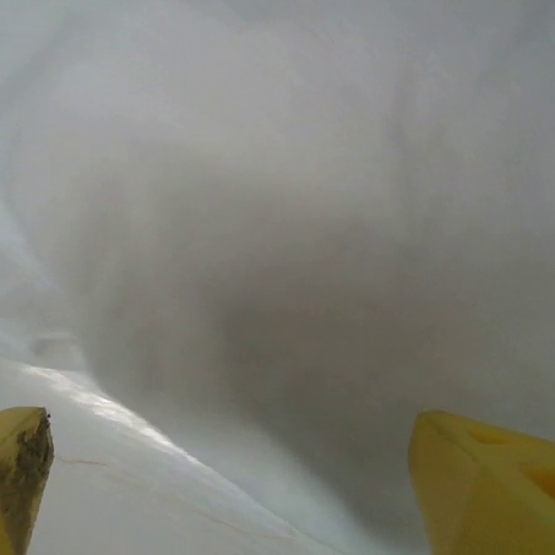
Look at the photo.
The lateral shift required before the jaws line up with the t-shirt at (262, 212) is 0.012 m to the right.
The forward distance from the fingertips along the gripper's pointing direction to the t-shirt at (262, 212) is 0.100 m.
